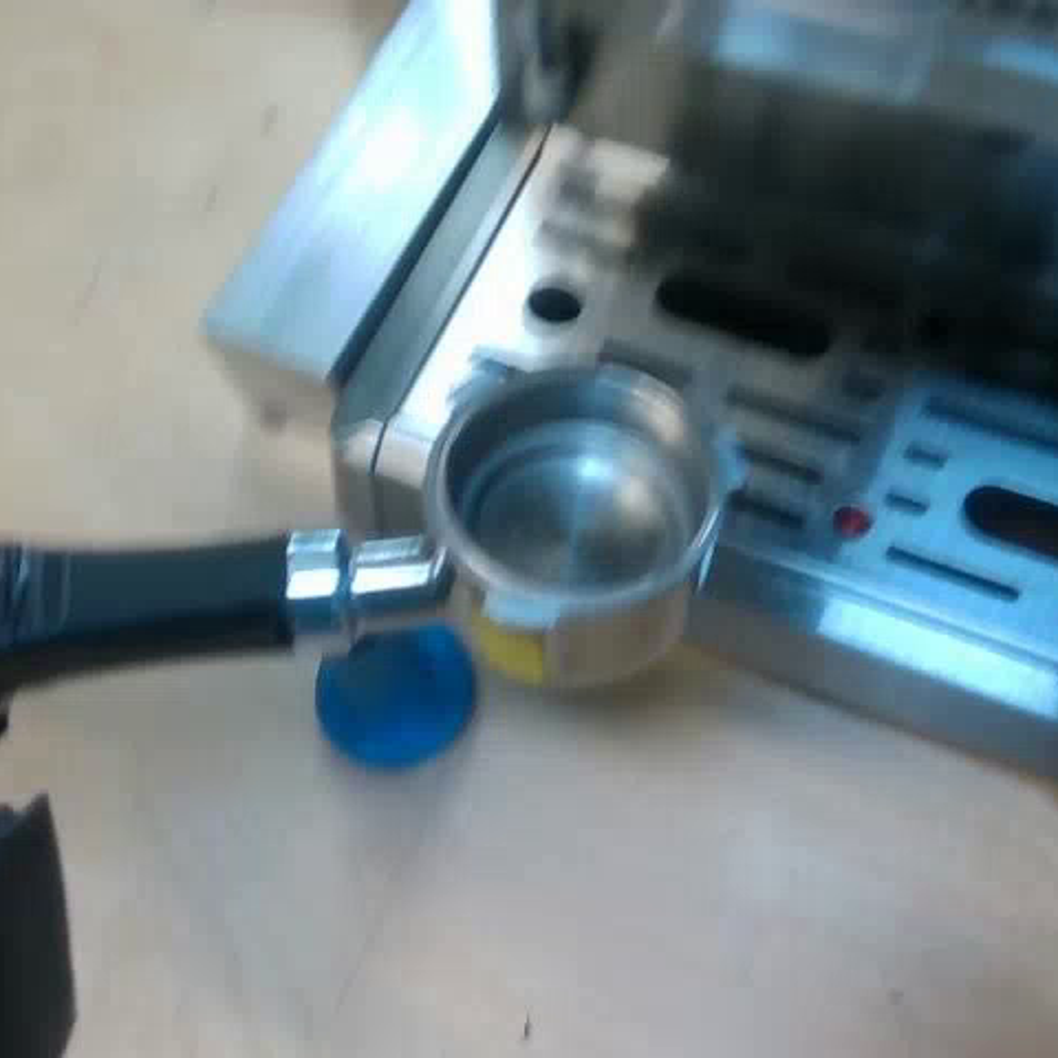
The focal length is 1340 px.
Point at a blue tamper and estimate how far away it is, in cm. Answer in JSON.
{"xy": [395, 695], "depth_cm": 40.1}
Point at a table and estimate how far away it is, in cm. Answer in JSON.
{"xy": [765, 880], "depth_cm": 39.6}
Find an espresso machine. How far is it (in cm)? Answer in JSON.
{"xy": [940, 265], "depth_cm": 41.0}
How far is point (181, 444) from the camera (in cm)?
48.1
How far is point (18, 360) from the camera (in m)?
0.504
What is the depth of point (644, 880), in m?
0.399
